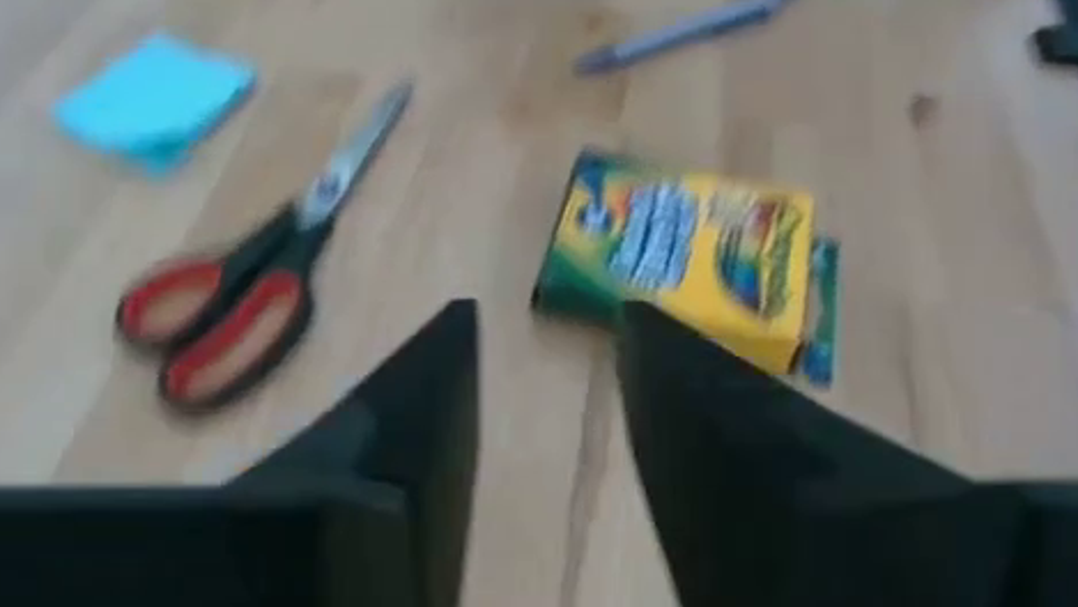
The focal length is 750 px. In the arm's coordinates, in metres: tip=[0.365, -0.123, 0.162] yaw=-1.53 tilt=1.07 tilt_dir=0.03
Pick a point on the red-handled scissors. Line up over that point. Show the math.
Red-handled scissors: at (219, 306)
Spot straight below the gripper: below the image
Error right in the image ≈ -0.118 m
Error up in the image ≈ 0.113 m
Image right, in the arm's axes = (cos(yaw), sin(yaw)) = (cos(-1.53), sin(-1.53)) = (0.041, -0.999)
Image up, in the arm's axes = (-sin(yaw), cos(yaw)) = (0.999, 0.041)
Move = error right * image right + error up * image up = -0.118 * (0.041, -0.999) + 0.113 * (0.999, 0.041) = (0.108, 0.123) m
Goal = tip + move = (0.365, -0.123) + (0.108, 0.123) = (0.473, 0.000) m
Length of the move = sqrt(0.108^2 + 0.123^2) = 0.164 m
Lined up before the move (within 0.02 m)? 0.164 >= 0.02, so no
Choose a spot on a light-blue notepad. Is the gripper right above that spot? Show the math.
Light-blue notepad: at (159, 97)
Spot straight below the gripper: below the image
Error right in the image ≈ -0.179 m
Error up in the image ≈ 0.242 m
Image right, in the arm's axes = (cos(yaw), sin(yaw)) = (cos(-1.53), sin(-1.53)) = (0.041, -0.999)
Image up, in the arm's axes = (-sin(yaw), cos(yaw)) = (0.999, 0.041)
Move = error right * image right + error up * image up = -0.179 * (0.041, -0.999) + 0.242 * (0.999, 0.041) = (0.234, 0.189) m
Goal = tip + move = (0.365, -0.123) + (0.234, 0.189) = (0.599, 0.066) m
Length of the move = sqrt(0.234^2 + 0.189^2) = 0.301 m
Lined up (within 0.02 m)? 0.301 >= 0.02, so no
